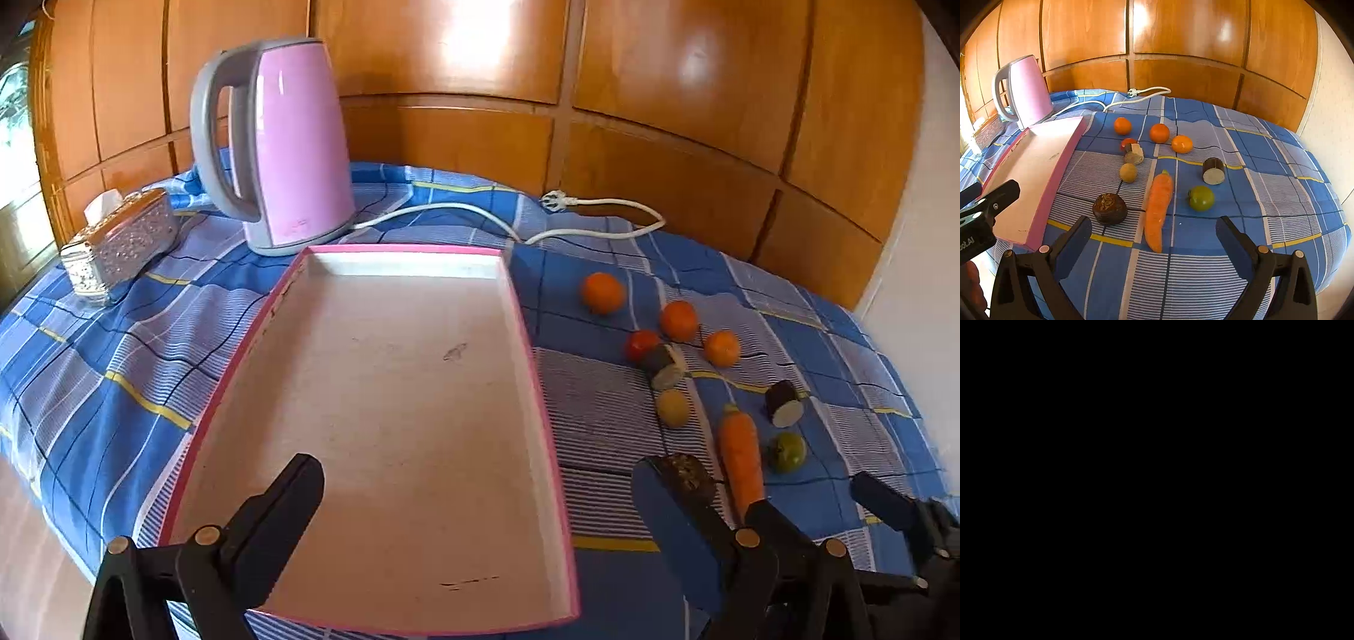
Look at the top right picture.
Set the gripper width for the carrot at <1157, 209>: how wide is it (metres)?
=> 0.024 m
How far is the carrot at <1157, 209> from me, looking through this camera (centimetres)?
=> 16.6 cm
